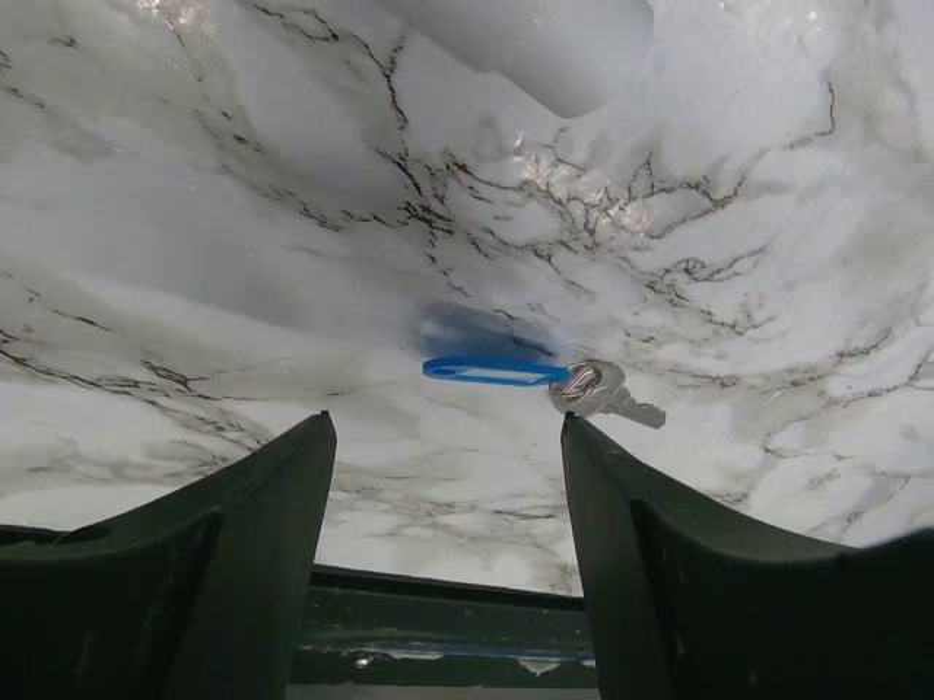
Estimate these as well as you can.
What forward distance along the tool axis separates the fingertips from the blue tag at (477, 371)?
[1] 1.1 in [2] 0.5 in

1

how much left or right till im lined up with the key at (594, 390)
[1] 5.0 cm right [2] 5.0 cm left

1

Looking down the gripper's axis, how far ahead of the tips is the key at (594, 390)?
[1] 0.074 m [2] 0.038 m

2

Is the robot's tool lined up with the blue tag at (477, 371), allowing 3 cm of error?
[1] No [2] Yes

2

